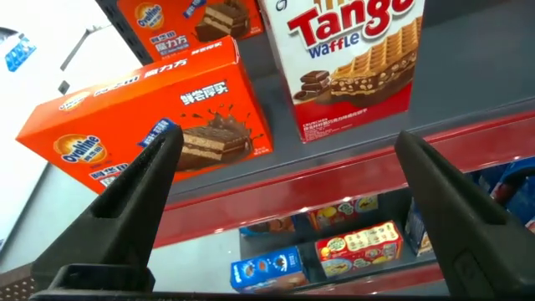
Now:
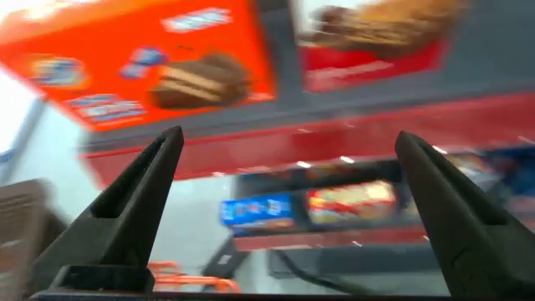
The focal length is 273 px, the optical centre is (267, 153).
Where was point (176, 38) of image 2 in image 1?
[187, 109]
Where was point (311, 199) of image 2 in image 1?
[320, 249]
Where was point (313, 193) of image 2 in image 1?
[321, 243]
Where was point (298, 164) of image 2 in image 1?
[303, 210]
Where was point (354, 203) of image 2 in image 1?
[364, 248]
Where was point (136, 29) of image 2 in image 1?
[152, 106]
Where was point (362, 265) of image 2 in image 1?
out of view
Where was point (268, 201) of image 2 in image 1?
[277, 258]
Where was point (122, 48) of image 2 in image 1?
[139, 123]
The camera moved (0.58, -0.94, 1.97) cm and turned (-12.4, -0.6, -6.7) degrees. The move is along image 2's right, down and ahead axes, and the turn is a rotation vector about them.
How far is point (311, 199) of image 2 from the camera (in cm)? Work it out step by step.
In image 1: (320, 249)
Lens distortion: small
Without the rotation = (320, 249) rotated by (12.4, 0.6, 6.7) degrees = (313, 192)
Parallax in y = 192 - 199 = -7 px, too small to triangulate
Depth: about 50.9 cm
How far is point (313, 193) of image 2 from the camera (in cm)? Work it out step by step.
In image 1: (321, 243)
Lens distortion: small
Without the rotation = (321, 243) rotated by (12.4, 0.6, 6.7) degrees = (314, 187)
Parallax in y = 187 - 193 = -6 px, too small to triangulate
Depth: about 51.3 cm
